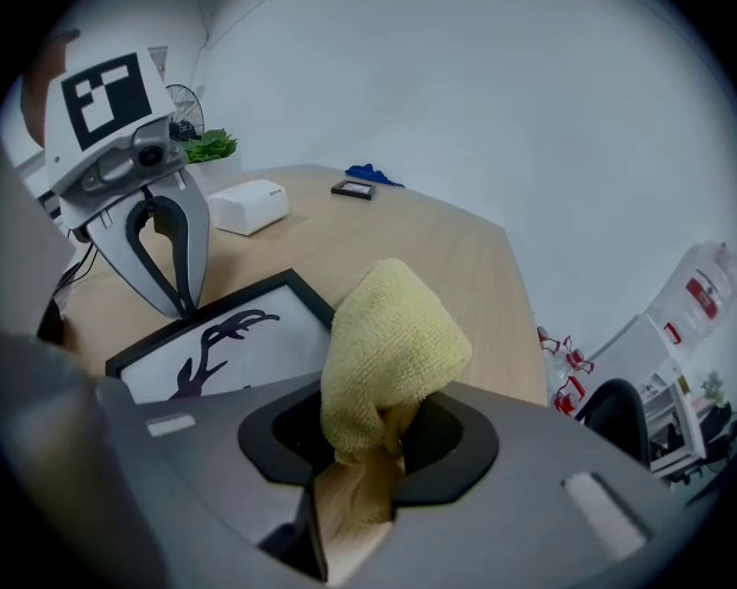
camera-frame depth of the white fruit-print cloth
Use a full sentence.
There isn't a white fruit-print cloth in this view.

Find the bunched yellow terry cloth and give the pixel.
(389, 343)

